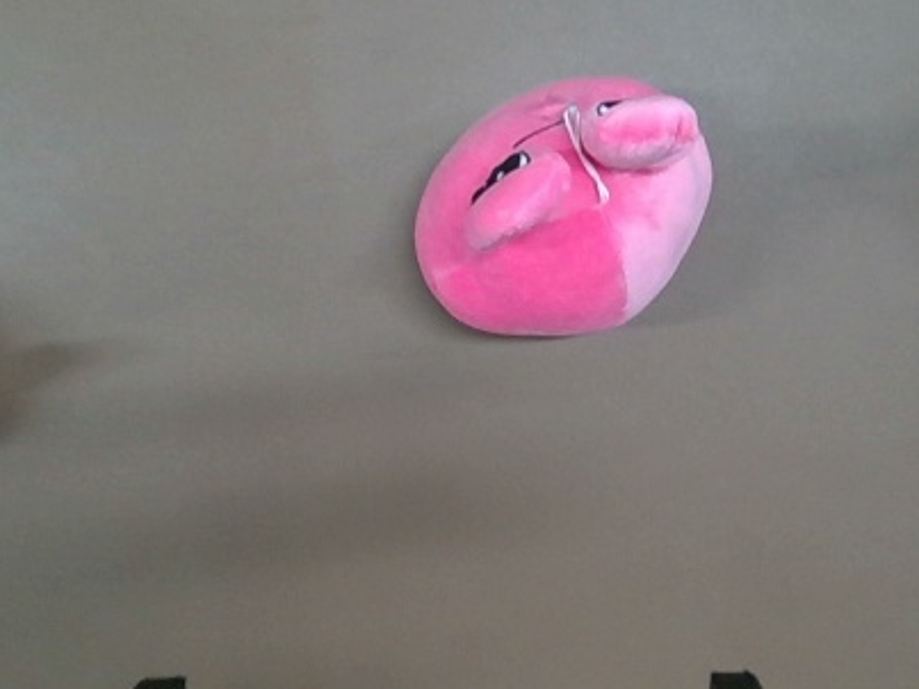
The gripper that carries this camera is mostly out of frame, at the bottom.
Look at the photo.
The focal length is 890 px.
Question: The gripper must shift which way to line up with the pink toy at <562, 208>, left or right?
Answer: Right.

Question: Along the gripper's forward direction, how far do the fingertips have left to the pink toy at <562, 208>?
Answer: 0.310 m.

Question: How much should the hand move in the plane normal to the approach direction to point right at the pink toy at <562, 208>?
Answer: Right: 0.041 m; up: 0.106 m.

